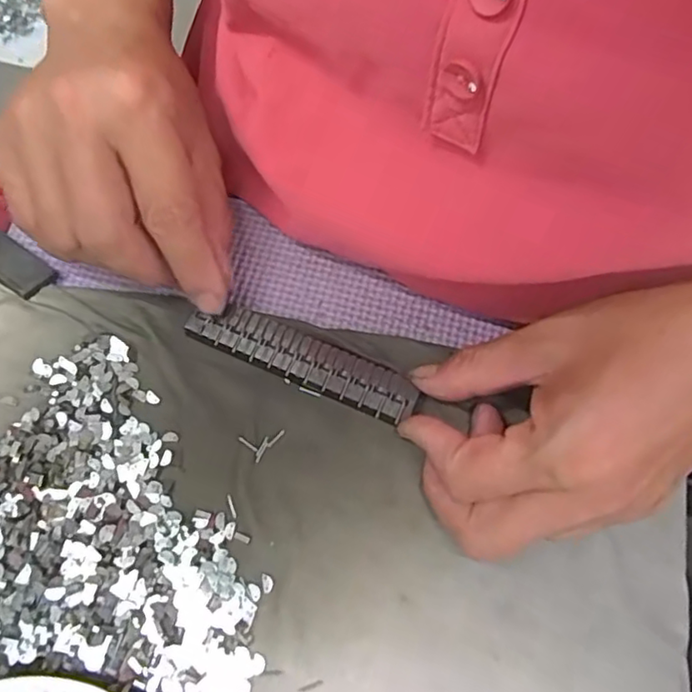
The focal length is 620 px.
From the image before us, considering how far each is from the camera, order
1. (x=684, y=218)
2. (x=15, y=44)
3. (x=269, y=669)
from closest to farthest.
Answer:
(x=684, y=218)
(x=269, y=669)
(x=15, y=44)

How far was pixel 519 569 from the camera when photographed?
0.23 meters

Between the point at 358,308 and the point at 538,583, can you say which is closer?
the point at 538,583

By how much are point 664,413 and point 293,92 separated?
0.564 feet

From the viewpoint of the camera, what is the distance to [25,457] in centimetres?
22.7

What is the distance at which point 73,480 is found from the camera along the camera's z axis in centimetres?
22.6

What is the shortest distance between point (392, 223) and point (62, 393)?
0.15 meters

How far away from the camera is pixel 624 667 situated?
0.23 m

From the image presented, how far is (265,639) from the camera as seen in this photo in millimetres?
217

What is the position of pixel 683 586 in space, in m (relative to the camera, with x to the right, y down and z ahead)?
(0.132, 0.095, 0.252)

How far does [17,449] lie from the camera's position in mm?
230

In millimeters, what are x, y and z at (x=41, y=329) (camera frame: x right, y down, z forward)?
(-128, -7, 250)

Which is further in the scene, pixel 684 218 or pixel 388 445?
pixel 388 445

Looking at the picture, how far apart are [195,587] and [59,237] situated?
13.8cm

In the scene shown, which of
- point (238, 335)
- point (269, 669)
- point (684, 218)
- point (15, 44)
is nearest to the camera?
point (684, 218)

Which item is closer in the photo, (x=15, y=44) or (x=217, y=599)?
(x=217, y=599)

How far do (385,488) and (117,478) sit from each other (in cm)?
10.4

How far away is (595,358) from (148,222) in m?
0.16

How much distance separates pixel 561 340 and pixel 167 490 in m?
0.15

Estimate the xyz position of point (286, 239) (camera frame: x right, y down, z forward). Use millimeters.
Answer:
(-28, -49, 283)

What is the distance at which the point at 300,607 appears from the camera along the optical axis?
0.22 meters

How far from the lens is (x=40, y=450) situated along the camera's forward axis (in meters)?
0.23

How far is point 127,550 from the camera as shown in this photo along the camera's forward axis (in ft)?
0.72
